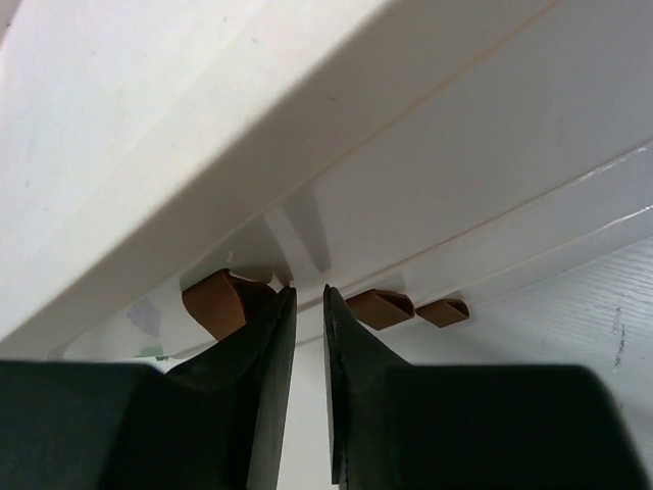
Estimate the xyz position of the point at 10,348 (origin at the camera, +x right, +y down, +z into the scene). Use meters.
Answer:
(-0.113, 0.035, 0.141)

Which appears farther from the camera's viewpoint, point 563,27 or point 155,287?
point 155,287

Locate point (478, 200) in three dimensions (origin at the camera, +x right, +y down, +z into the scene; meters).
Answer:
(0.045, -0.015, 0.118)

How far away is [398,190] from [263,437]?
64 mm

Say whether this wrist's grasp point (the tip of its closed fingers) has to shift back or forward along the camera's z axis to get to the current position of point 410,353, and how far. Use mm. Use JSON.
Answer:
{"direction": "forward", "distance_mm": 151}

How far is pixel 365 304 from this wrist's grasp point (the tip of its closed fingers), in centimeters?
3.9

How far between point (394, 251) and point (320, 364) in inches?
9.25

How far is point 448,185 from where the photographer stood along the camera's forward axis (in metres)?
0.105

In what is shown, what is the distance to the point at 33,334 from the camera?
0.133 meters

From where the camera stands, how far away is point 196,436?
0.048 metres

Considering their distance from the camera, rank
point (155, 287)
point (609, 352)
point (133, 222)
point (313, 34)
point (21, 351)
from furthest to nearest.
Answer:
point (609, 352) → point (21, 351) → point (155, 287) → point (133, 222) → point (313, 34)

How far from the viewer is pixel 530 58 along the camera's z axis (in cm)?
6.9

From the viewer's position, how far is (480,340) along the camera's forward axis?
27.1 cm

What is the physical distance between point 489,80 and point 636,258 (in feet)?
0.699

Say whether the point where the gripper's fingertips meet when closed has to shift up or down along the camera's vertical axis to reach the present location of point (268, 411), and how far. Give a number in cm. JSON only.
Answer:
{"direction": "down", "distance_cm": 1.7}

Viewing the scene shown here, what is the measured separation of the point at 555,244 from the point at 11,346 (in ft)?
0.730

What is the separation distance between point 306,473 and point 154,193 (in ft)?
1.093

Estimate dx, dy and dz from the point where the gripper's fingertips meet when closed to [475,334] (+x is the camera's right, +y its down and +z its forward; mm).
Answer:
(109, 41, 124)

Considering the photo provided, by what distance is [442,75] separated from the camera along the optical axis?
0.223 ft

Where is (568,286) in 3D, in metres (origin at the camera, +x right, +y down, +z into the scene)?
(0.148, 0.022, 0.242)

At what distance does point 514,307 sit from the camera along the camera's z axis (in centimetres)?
26.0

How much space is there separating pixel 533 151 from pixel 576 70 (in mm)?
26

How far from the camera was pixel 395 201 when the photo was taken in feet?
0.349

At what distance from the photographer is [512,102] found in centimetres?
8.0

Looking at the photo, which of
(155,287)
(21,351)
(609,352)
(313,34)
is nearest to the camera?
(313,34)

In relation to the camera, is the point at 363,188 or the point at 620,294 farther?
the point at 620,294

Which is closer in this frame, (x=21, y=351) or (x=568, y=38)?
(x=568, y=38)
